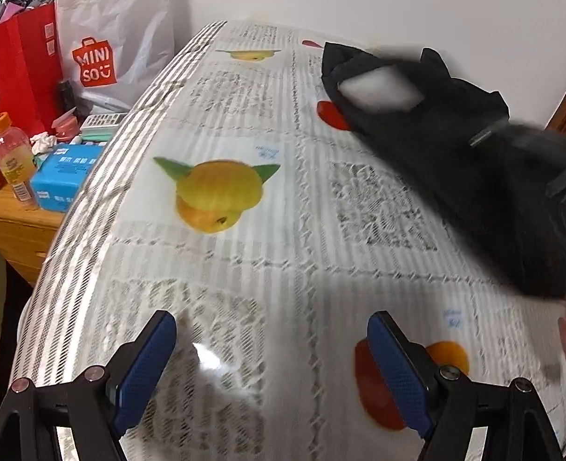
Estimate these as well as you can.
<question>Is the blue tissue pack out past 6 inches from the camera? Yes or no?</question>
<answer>Yes</answer>
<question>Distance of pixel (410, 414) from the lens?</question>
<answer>2.6 inches</answer>
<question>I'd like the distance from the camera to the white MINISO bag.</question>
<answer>12.7 inches</answer>
